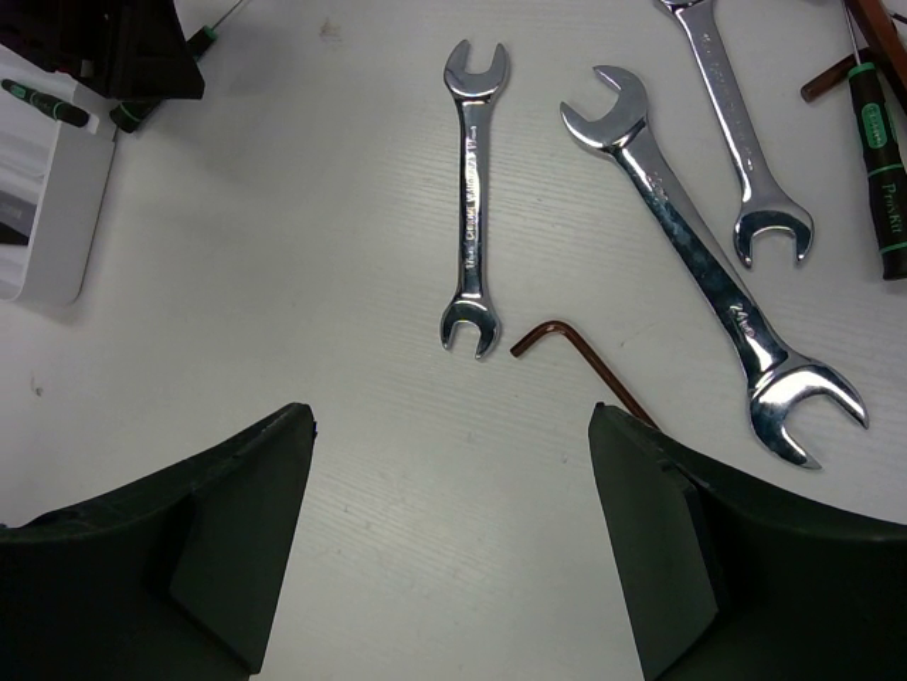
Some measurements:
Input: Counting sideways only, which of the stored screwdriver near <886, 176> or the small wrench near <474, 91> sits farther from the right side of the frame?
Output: the small wrench
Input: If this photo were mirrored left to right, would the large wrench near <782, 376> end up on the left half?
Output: yes
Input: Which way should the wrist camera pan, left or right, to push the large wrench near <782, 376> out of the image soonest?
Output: left
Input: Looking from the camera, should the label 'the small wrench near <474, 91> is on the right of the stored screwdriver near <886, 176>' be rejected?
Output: yes
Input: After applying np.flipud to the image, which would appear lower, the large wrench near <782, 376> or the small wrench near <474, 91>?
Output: the small wrench
